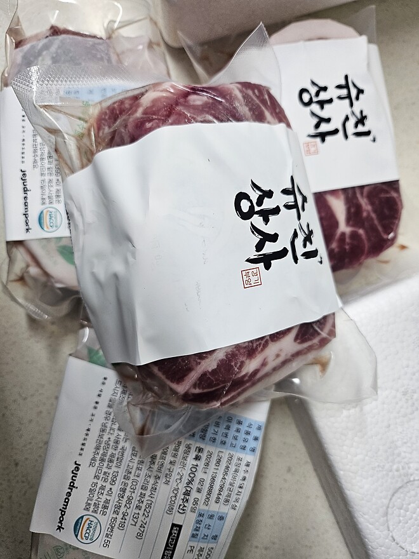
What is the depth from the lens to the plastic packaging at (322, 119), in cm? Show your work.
Edges: (287, 25), (348, 303)
Actual span across the line of sight ≈ 20.3 cm
Span in the image = √((348 − 287)² + (303 − 25)²) = 285 px
Focal length ≈ 390 px
Depth = focal length × actual span ÷ span in the image = 390 × 20.3 ÷ 285 = 27.8 cm
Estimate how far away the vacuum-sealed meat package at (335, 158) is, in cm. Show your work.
Edges: (297, 21), (339, 287)
Actual span across the line of sight ≈ 19.2 cm
Span in the image = √((339 − 297)² + (287 − 21)²) = 269 px
Depth = focal length × actual span ÷ span in the image = 390 × 19.2 ÷ 269 = 27.8 cm
